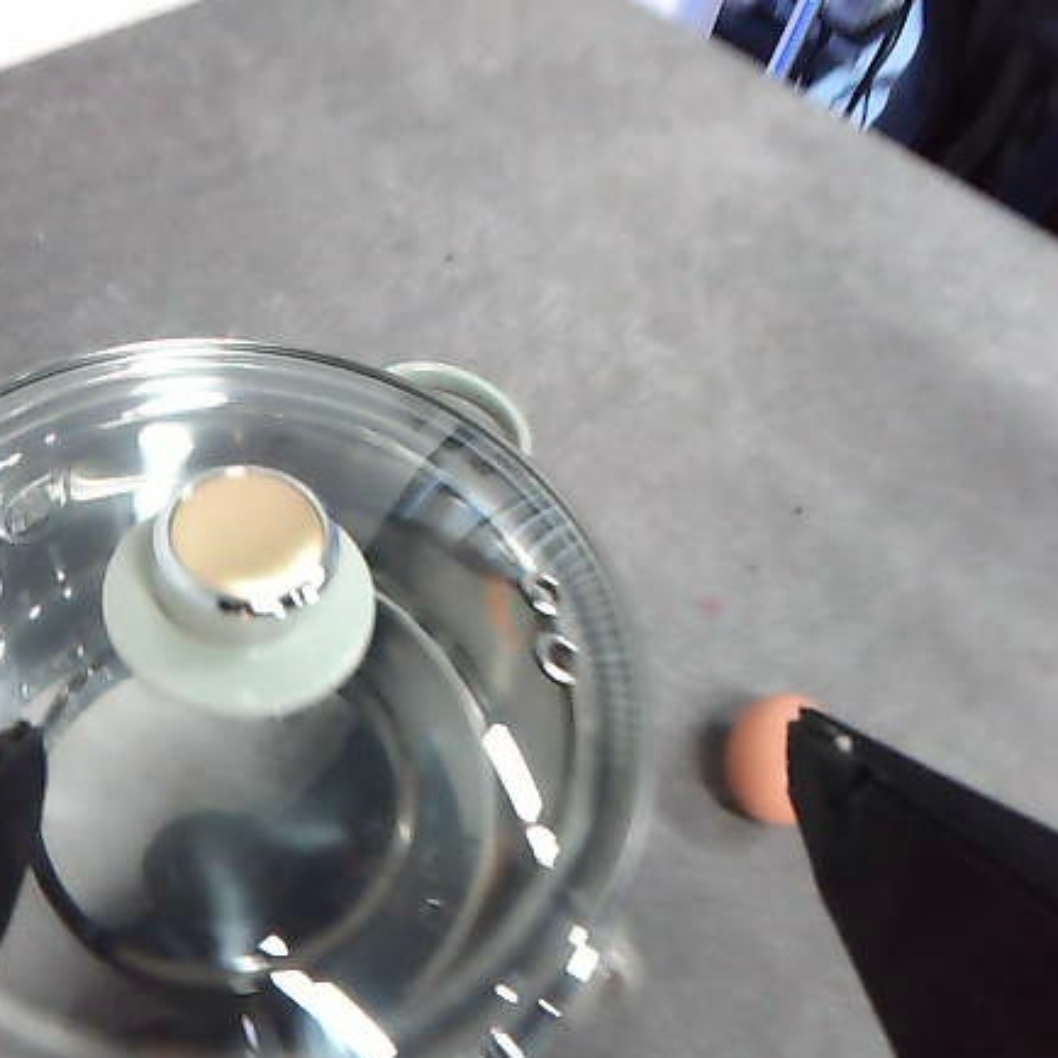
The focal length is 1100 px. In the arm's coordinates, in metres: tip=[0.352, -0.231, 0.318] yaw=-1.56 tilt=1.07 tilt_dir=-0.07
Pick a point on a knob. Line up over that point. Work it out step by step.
Knob: pixel (235, 581)
Spot straight below the gripper: below the picture
Gap right in the picture ≈ -0.030 m
Gap up in the picture ≈ 0.098 m
Picture right, in the arm's axes = (cos(yaw), sin(yaw)) = (cos(-1.56), sin(-1.56)) = (0.011, -1.000)
Picture up, in the arm's axes = (-sin(yaw), cos(yaw)) = (1.000, 0.011)
Move = gap right * picture right + gap up * picture up = -0.030 * (0.011, -1.000) + 0.098 * (1.000, 0.011) = (0.098, 0.031) m
Goal = tip + move = (0.352, -0.231) + (0.098, 0.031) = (0.450, -0.200) m
Length of the move = sqrt(0.098^2 + 0.031^2) = 0.103 m
Lined up before moving (within 0.02 m)? 0.103 >= 0.02, so no
